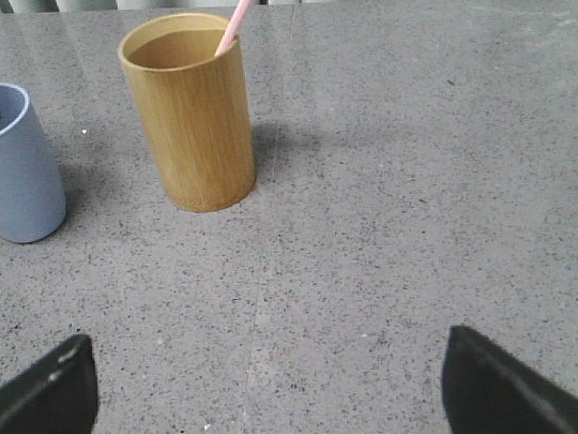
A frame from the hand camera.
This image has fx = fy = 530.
Question: Could you estimate how far the blue cup is from the gripper's fingertips in each direction? Please give signed x, y, z in centimetres, where the axes are x forward, y left, z up.
Answer: [24.3, 18.1, 6.5]

